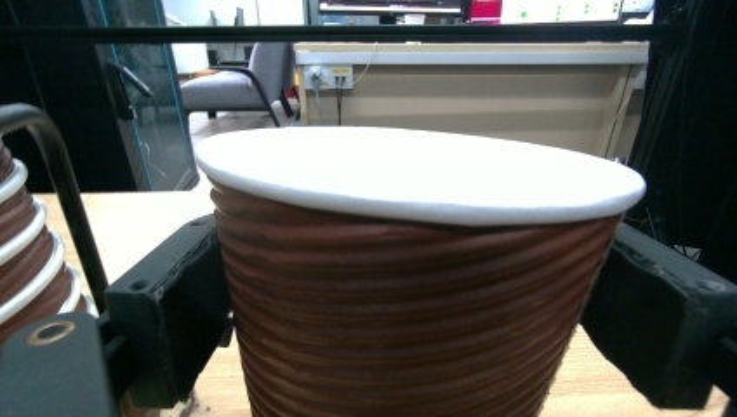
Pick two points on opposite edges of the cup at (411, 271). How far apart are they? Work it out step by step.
Physical size ≈ 6.5 cm
Endpoints: (226, 271), (598, 271)
Size in the image = 598 - 226 = 372 px
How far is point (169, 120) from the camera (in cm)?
167.4
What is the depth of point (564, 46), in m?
1.241
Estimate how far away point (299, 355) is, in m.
0.063
